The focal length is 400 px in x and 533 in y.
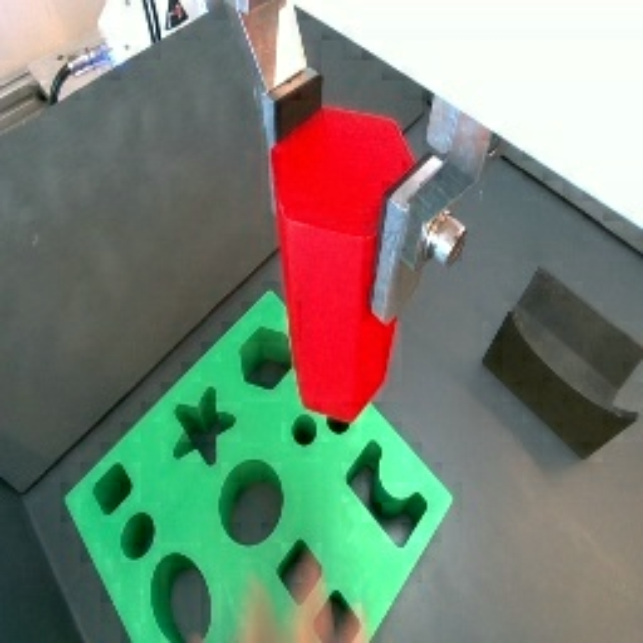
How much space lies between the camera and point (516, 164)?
0.563 m

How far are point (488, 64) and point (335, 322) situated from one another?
8.0 cm

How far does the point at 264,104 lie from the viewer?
0.130m

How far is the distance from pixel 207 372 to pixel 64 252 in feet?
0.518

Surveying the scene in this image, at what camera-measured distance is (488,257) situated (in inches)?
19.37

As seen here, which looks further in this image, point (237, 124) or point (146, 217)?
point (237, 124)

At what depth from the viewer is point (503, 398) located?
412 millimetres

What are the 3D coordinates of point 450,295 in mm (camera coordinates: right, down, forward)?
(163, -26, 468)

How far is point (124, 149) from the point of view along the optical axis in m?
0.384

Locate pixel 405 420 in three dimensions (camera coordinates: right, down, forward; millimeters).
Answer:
(94, 74, 402)

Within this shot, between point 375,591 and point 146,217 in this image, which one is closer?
point 375,591

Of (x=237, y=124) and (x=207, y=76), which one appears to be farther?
(x=237, y=124)

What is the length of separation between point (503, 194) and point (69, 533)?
58.8 centimetres

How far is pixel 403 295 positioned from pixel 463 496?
299mm

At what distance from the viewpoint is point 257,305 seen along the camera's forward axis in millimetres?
403

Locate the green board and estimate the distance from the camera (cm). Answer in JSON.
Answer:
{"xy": [322, 478], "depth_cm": 32.9}

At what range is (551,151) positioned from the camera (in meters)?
0.071

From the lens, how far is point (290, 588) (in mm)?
330
